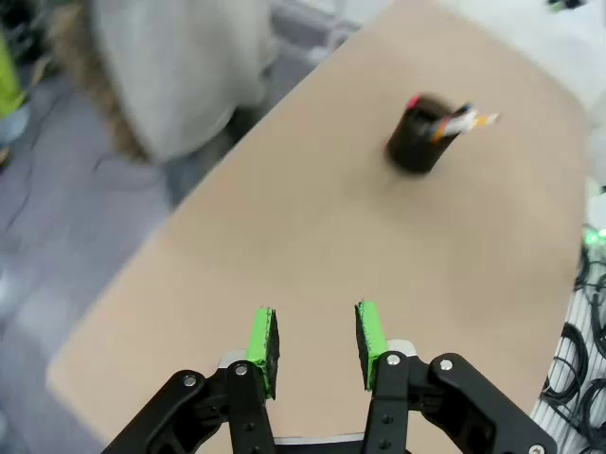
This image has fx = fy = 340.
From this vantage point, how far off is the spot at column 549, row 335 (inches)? about 16.6 inches
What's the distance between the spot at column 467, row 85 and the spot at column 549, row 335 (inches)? about 19.6 inches
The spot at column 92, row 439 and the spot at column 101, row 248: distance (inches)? about 31.5 inches
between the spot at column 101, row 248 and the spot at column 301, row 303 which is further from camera the spot at column 101, row 248
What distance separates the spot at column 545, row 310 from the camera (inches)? about 17.2 inches
